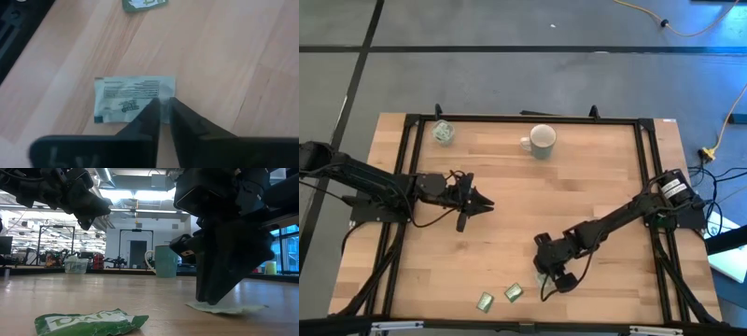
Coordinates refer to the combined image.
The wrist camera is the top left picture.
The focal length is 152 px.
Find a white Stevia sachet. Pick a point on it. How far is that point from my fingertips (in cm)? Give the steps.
Where the fingertips would meet: at (163, 109), depth ≈ 10.9 cm
White Stevia sachet: at (133, 98), depth ≈ 9.1 cm
Forward = object depth − fingertip depth = 9.1 − 10.9 = -1.8 cm
Right of the fingertips ≈ -2.0 cm
Down from the fingertips ≈ -0.9 cm
Total distance = √(forward² + right² + down²) = √((-1.8)² + (-2.0)² + (-0.9)²) = 2.8 cm
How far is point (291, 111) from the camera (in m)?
0.080
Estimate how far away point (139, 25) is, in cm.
10.1
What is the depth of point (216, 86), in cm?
8.9
